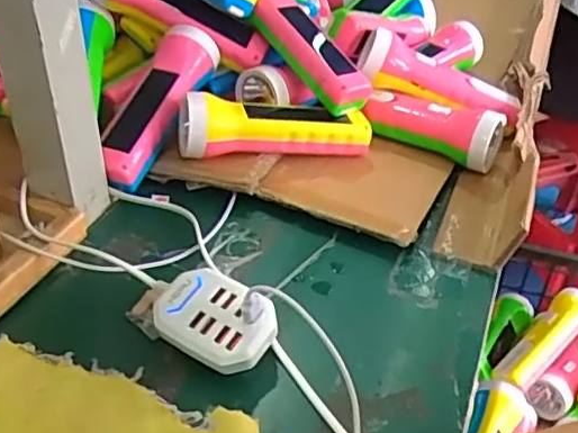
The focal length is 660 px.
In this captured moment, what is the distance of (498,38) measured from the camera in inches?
38.03

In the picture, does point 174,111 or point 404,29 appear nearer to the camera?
point 174,111

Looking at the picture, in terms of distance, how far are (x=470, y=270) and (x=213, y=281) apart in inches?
7.64

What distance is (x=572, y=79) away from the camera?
48.42 inches

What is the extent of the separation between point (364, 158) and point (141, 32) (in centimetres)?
24.2

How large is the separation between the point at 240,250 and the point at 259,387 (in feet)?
0.41

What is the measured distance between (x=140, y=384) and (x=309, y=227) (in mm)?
181

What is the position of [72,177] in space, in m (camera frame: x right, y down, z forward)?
(-0.153, -0.028, 0.469)

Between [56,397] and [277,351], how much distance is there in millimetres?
129

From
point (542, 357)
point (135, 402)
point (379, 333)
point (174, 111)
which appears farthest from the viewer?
point (542, 357)

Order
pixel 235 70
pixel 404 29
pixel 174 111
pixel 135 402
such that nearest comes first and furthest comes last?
pixel 135 402 → pixel 174 111 → pixel 235 70 → pixel 404 29

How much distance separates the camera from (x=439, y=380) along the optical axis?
1.331 ft

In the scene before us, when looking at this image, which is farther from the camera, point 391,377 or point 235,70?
point 235,70

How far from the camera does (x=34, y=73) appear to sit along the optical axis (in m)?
0.43

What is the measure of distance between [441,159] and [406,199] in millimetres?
65

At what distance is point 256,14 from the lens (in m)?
0.57

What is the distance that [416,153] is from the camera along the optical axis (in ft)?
1.92

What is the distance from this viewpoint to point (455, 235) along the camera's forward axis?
580 mm

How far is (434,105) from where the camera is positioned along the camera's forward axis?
0.58m

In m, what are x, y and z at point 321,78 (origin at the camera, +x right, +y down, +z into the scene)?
(0.027, -0.115, 0.547)

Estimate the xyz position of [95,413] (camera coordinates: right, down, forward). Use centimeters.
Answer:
(-10.8, 11.0, 37.0)

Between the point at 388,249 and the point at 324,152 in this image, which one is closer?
the point at 388,249

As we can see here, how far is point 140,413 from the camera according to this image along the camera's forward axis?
14.66 inches
